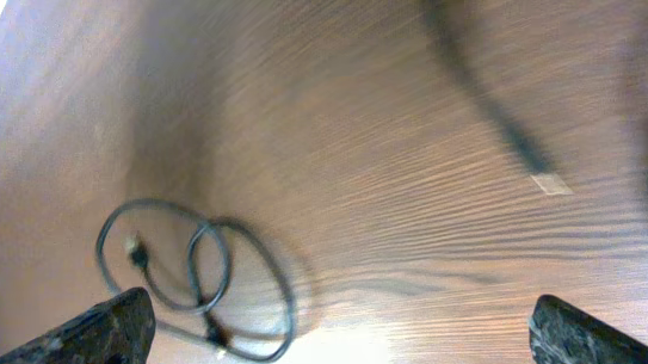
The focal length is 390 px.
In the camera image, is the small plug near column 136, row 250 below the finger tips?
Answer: No.
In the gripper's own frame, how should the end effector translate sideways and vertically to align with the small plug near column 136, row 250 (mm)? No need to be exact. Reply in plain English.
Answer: Move 227 mm to the left and 174 mm down.
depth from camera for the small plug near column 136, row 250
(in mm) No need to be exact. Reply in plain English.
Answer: Its depth is about 414 mm.
